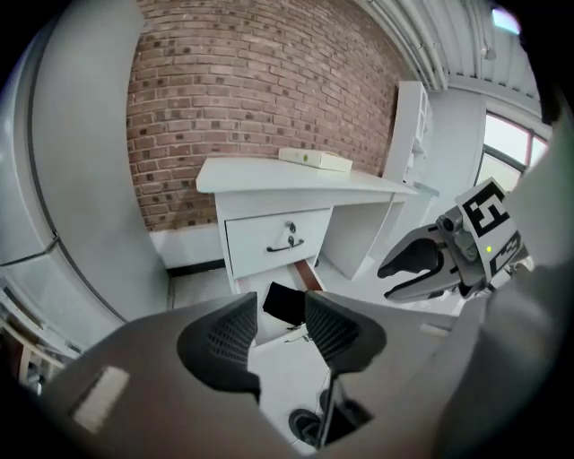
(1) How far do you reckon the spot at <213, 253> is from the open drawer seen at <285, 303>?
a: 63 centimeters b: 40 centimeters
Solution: a
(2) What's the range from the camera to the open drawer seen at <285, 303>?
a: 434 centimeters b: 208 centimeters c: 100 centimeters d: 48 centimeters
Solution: d
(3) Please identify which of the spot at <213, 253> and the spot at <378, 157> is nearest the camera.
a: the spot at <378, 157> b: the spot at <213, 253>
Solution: b
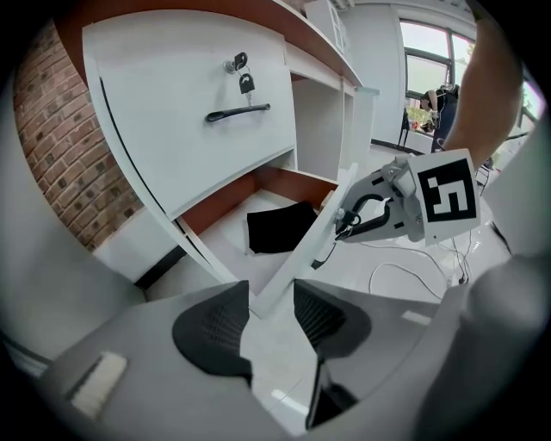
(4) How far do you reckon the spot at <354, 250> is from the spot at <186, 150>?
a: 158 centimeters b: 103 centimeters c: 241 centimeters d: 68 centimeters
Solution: d
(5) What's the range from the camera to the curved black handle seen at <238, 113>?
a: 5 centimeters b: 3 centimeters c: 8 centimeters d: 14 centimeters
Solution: d
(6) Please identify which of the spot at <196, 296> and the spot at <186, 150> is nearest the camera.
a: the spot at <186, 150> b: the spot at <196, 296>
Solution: b
